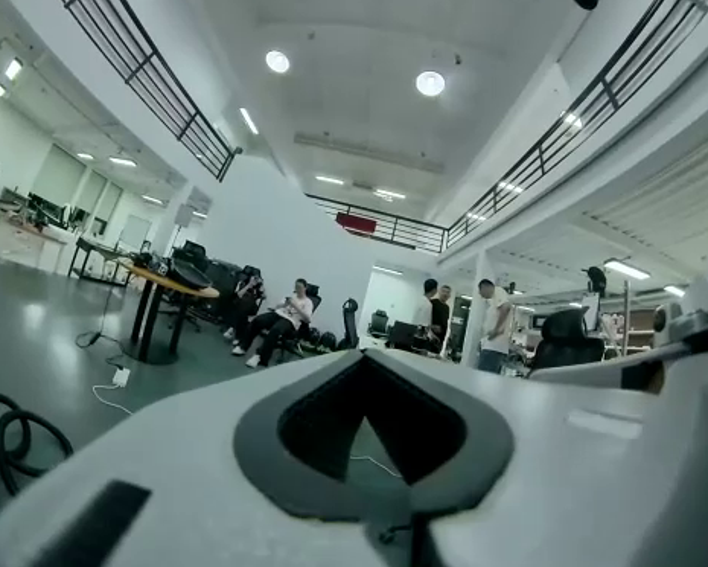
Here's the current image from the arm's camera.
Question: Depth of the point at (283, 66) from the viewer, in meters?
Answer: ~3.077 m.

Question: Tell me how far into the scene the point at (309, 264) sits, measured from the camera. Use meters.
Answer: ~4.217 m.

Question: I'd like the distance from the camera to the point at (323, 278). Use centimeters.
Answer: ~423.7 cm.

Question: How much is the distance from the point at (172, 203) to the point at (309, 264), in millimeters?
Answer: ~2923 mm.

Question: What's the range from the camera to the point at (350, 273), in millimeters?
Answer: ~4342 mm.

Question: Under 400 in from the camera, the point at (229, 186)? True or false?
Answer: True.

